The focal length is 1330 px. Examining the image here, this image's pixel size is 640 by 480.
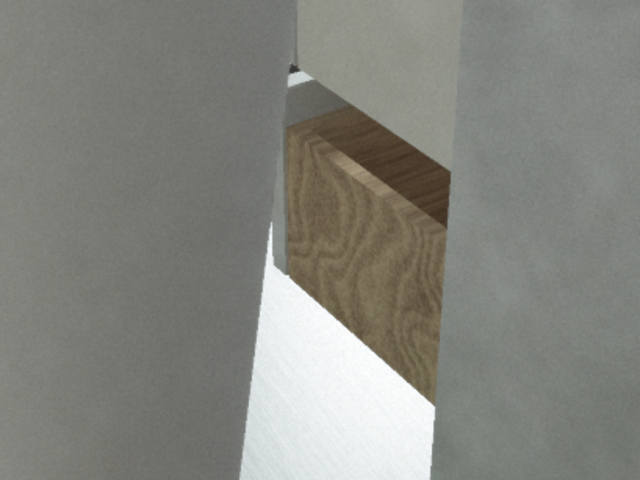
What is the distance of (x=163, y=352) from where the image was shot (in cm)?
31.2

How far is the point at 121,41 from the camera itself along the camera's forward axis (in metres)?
0.258

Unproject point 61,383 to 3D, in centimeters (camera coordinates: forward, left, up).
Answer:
(31.4, 6.2, -3.5)

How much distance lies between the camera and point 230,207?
0.298 meters

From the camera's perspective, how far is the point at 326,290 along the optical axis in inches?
25.65

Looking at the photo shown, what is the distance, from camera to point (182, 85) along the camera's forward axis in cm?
26.8

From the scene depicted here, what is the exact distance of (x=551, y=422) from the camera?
0.490 m

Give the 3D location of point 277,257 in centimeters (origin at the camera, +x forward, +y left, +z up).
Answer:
(68.0, 2.2, -0.9)

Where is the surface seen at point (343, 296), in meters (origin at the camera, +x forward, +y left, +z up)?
(0.639, -0.011, -0.027)

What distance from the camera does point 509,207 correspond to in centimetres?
46.9

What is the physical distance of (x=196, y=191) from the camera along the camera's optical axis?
0.287 m

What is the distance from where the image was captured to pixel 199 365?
12.64 inches
